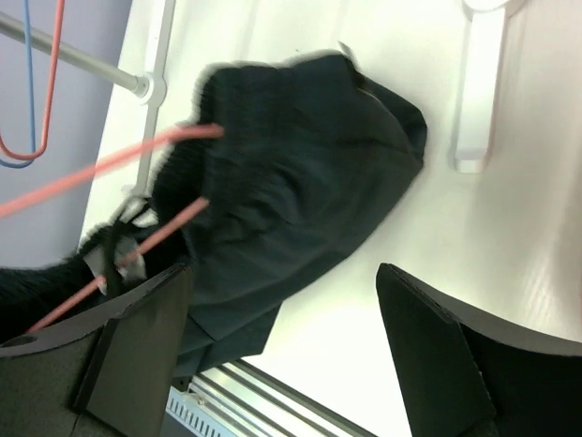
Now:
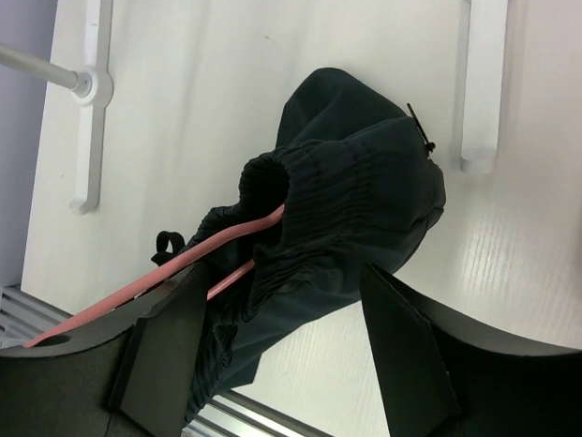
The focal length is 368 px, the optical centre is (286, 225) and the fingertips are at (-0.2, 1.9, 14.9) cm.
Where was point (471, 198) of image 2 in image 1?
[463, 195]
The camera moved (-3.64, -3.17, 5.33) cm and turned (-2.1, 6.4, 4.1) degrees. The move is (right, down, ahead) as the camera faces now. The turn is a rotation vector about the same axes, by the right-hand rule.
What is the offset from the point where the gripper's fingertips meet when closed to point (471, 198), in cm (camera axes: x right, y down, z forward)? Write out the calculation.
Same point in image 1: (463, 195)
Lens distortion: small
With the camera's turn undone = (463, 195) rotated by (2.1, -6.4, -4.1) degrees = (413, 172)
Disparity in x = 413 - 471 = -58 px
Pixels from centre = 413 - 286 = 127 px
Depth = (focal length * move right - pixels from centre * move ahead) / disparity = (368 * (-3.64) - 127 * 5.33) / (-58) = (-1339.52 - 676.91) / (-58) = -2016.43 / (-58) = 34.8 cm
Right of the camera = (x - centre x) * depth / focal length = (471 - 286) * 34.8 / 368 = 17.5 cm
Down from the camera = (y - centre y) * depth / focal length = (198 - 225) * 34.8 / 368 = -2.6 cm
Offset = (right, down, depth) - fingertips = (17.5, -2.6, 34.8) - (-0.2, 1.9, 14.9) = (17.7, -4.5, 19.9) cm
If I closed now, would that point be between the fingertips? no
